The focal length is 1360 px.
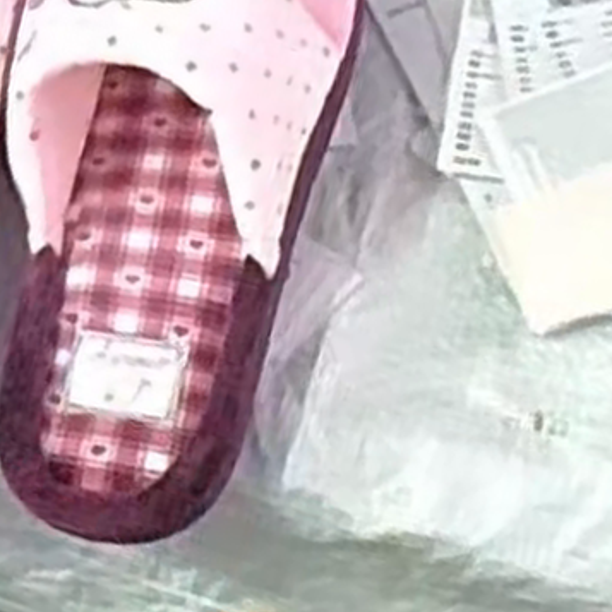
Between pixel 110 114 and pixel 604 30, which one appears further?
pixel 604 30

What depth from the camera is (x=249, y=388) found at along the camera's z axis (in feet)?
1.326

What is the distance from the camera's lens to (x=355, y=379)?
0.425 metres

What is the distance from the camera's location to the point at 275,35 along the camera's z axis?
0.396 m

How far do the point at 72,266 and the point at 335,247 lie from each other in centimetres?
8.7

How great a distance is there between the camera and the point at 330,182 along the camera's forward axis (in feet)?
1.495

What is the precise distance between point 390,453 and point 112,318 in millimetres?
93

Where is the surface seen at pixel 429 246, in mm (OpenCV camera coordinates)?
(40, -20, 447)

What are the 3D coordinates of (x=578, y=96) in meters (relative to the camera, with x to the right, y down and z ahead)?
(0.090, -0.070, 0.459)

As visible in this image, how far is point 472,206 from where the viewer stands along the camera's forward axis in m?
0.450

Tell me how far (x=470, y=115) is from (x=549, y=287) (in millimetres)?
67

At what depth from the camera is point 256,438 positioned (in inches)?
16.31

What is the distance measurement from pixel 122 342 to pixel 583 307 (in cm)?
14.5

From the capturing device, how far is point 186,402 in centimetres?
39.8

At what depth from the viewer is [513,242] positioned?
442 millimetres

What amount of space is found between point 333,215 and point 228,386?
3.16 inches

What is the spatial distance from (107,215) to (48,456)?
78mm

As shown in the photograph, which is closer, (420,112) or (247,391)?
(247,391)

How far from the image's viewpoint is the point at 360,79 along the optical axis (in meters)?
0.477

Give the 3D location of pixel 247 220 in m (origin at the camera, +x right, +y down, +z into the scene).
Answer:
(-0.017, -0.025, 0.399)
